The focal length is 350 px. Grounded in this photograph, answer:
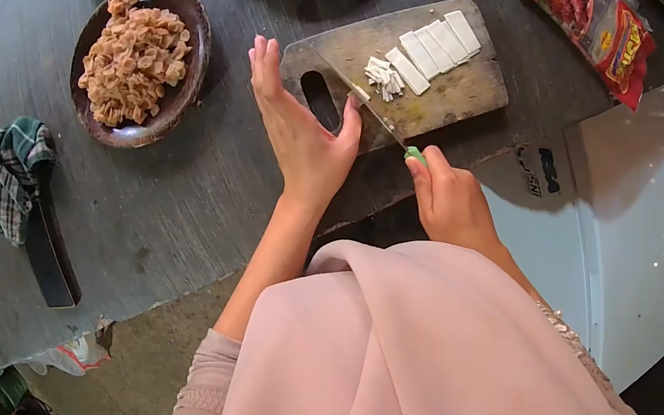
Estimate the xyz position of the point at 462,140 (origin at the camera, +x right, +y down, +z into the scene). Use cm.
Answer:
(14.7, -7.7, 36.7)

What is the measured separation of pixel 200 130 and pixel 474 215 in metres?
0.29

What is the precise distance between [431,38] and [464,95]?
71 mm

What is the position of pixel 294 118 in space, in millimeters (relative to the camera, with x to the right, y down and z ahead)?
(-32, -76, 285)

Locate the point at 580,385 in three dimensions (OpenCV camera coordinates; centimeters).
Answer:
(12.5, 9.1, 12.4)

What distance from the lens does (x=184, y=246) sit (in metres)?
0.38

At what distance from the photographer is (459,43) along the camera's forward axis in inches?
12.61

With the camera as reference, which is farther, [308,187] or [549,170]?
[549,170]

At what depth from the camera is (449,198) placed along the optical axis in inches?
11.68

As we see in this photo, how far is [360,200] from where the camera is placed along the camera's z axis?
0.38 m

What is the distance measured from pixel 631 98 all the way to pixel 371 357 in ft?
1.66

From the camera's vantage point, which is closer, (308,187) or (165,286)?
(308,187)

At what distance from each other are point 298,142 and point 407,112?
0.12m

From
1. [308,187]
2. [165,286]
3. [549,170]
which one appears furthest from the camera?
[549,170]

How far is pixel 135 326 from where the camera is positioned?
4.787ft

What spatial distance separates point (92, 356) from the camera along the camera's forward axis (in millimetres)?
1269

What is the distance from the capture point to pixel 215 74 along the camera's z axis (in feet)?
1.10

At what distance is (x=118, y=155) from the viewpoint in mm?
351

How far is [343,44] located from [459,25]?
0.427ft

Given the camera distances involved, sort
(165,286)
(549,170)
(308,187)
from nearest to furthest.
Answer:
(308,187) < (165,286) < (549,170)

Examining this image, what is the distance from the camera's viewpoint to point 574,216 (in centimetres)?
55.2

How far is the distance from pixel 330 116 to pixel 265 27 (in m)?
0.12

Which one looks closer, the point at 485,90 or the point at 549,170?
the point at 485,90
